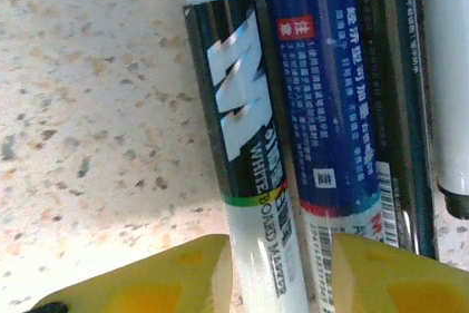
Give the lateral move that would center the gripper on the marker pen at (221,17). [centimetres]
left: 1.2 centimetres
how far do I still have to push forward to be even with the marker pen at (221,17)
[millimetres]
13 millimetres
